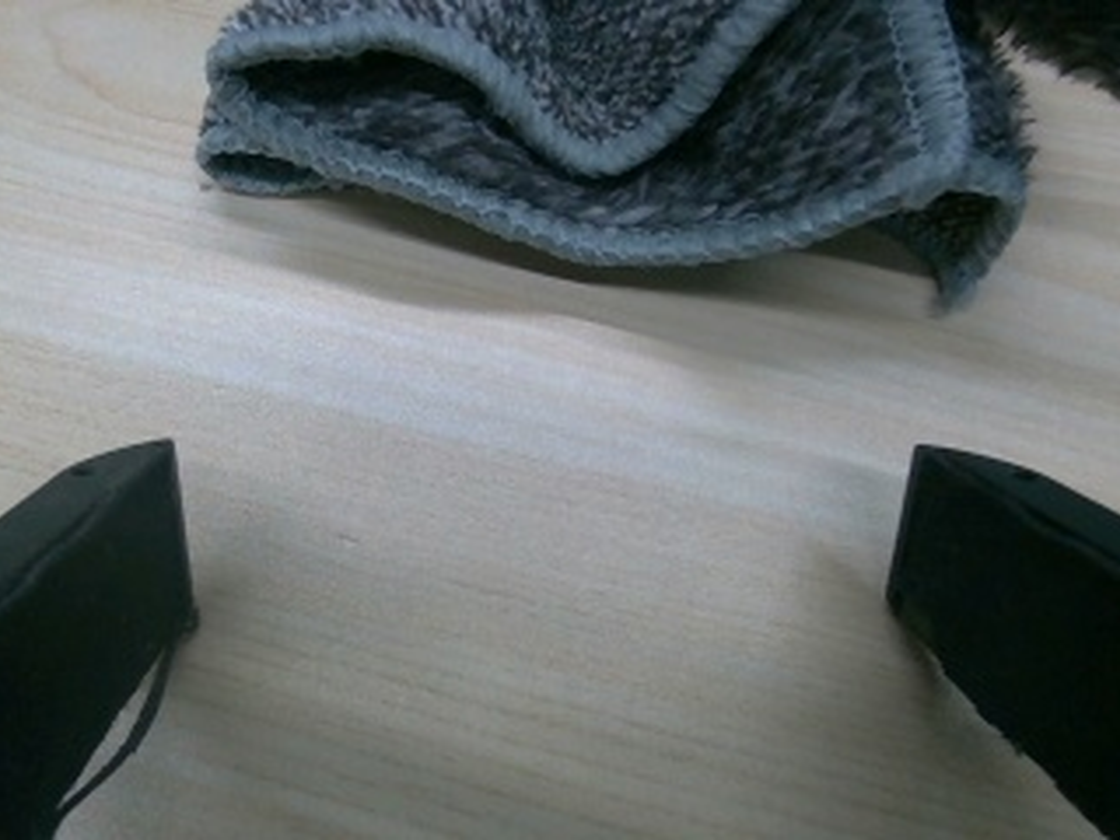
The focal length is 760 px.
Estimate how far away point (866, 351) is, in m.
0.12
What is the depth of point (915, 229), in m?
0.13
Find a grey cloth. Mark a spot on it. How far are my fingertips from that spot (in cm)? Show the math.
Where the fingertips would meet: pixel (531, 463), depth ≈ 11.2 cm
Grey cloth: pixel (645, 131), depth ≈ 10.7 cm
Forward = object depth - fingertip depth = 10.7 - 11.2 = -0.5 cm
Right of the fingertips ≈ 1.6 cm
Down from the fingertips ≈ -4.7 cm
Distance = √(forward² + right² + down²) = √((-0.5)² + 1.6² + (-4.7)²) = 5.0 cm
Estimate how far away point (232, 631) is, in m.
0.10
